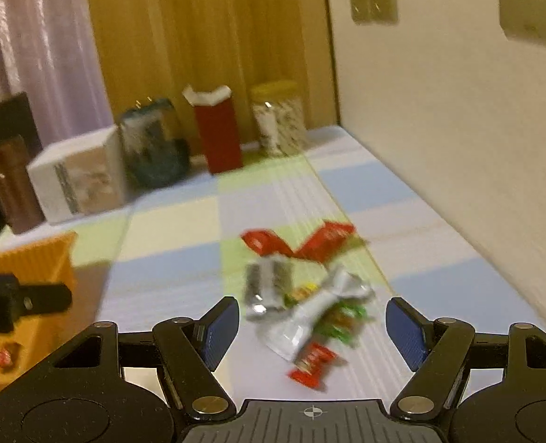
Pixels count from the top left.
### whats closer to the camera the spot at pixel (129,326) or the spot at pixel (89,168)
I'd say the spot at pixel (129,326).

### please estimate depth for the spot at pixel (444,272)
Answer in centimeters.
Approximately 34.4 cm.

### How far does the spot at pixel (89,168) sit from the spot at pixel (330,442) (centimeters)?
Around 66.2 cm.

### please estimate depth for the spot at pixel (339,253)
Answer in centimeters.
The depth is 41.0 cm.

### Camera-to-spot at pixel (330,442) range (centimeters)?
Its depth is about 4.8 cm.

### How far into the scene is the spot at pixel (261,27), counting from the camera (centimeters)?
It's 65.8 cm away.

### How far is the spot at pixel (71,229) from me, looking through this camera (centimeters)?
It's roughly 60.4 cm from the lens.

